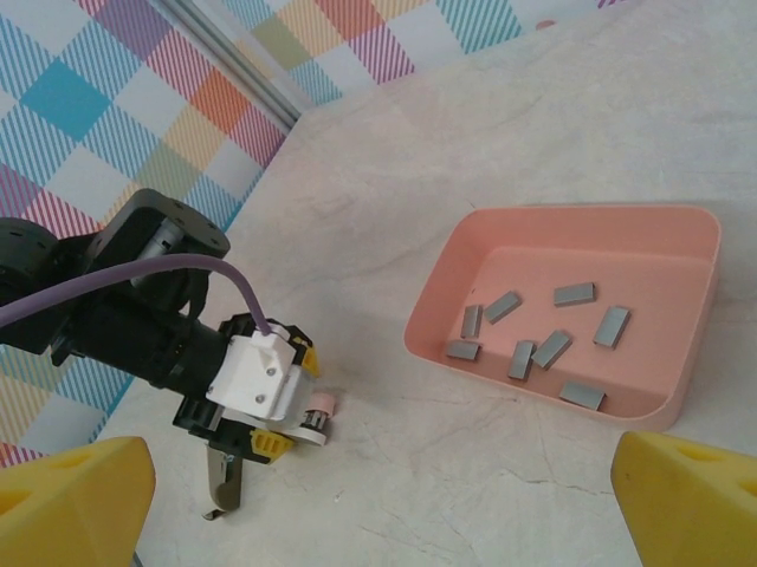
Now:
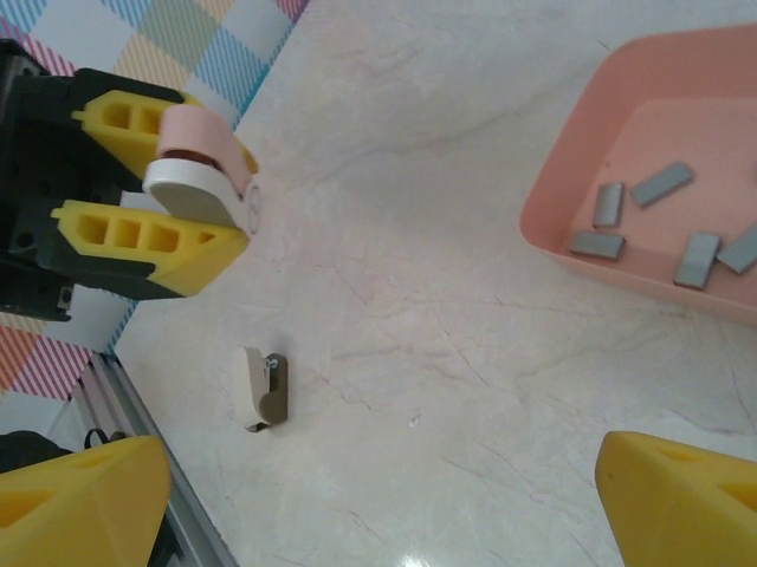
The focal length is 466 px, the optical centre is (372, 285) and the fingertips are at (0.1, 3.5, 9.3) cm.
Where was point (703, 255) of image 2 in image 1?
[524, 356]
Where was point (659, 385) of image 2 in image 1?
[500, 452]
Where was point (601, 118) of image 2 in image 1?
[463, 260]
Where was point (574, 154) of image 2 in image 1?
[444, 286]
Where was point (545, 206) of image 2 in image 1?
[425, 324]
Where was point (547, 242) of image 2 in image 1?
[426, 351]
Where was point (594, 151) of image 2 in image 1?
[461, 282]
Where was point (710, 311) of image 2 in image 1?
[530, 396]
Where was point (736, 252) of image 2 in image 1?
[542, 353]
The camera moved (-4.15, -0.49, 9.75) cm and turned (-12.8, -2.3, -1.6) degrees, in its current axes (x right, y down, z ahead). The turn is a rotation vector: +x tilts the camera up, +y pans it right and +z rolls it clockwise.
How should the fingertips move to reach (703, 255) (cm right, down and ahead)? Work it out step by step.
Same point in image 1: (524, 356)
Lens distortion: small
With the camera's turn undone = (524, 356) rotated by (12.8, 2.3, 1.6) degrees = (543, 256)
Disparity in x = 543 - 703 = -160 px
Pixels from centre = 543 - 372 = 171 px
Depth = (focal length * move right - pixels from centre * move ahead) / disparity = (466 * (-4.15) - 171 * 9.75) / (-160) = (-1933.9 - 1667.25) / (-160) = -3601.15 / (-160) = 22.5 cm
Right of the camera = (x - centre x) * depth / focal length = (703 - 372) * 22.5 / 466 = 16.0 cm
Down from the camera = (y - centre y) * depth / focal length = (255 - 285) * 22.5 / 466 = -1.4 cm
Offset = (right, down, depth) - fingertips = (16.0, -1.4, 22.5) - (0.1, 3.5, 9.3) = (15.9, -4.9, 13.2) cm
Between the fingers? no
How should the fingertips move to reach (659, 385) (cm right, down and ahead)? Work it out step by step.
Same point in image 1: (500, 452)
Lens distortion: small
With the camera's turn undone = (500, 452) rotated by (12.8, 2.3, 1.6) degrees = (510, 346)
Disparity in x = 510 - 659 = -149 px
Pixels from centre = 510 - 372 = 138 px
Depth = (focal length * move right - pixels from centre * move ahead) / disparity = (466 * (-4.15) - 138 * 9.75) / (-149) = (-1933.9 - 1345.5) / (-149) = -3279.4 / (-149) = 22.0 cm
Right of the camera ~ 13.7 cm
Down from the camera ~ 4.8 cm
Offset = (right, down, depth) - fingertips = (13.7, 4.8, 22.0) - (0.1, 3.5, 9.3) = (13.6, 1.3, 12.7) cm
Between the fingers? no
